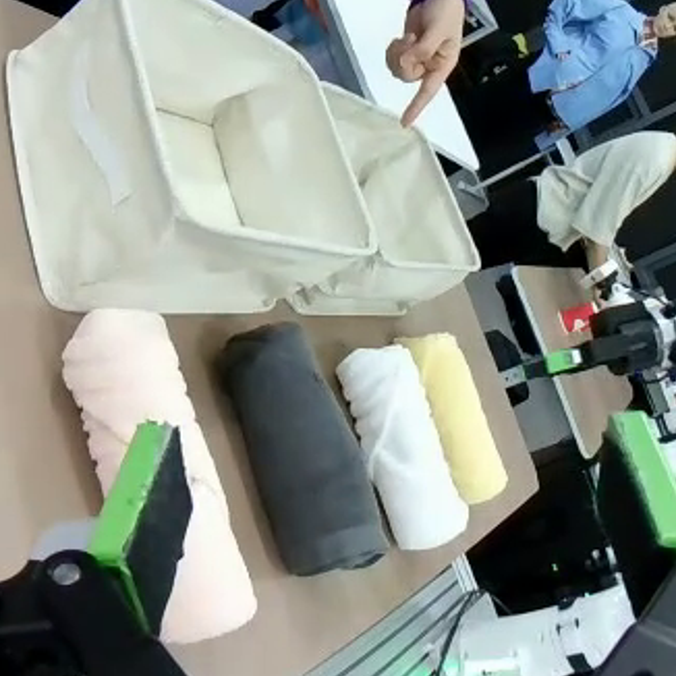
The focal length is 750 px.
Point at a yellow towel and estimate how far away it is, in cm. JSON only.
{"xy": [448, 380], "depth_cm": 90.2}
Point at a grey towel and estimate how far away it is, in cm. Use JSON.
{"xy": [314, 486], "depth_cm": 55.5}
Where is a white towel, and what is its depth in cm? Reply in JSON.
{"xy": [378, 380], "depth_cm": 73.4}
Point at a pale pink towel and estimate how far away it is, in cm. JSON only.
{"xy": [121, 361], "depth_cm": 43.9}
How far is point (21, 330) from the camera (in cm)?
45.1
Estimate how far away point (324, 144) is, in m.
0.715
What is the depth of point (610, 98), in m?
2.823
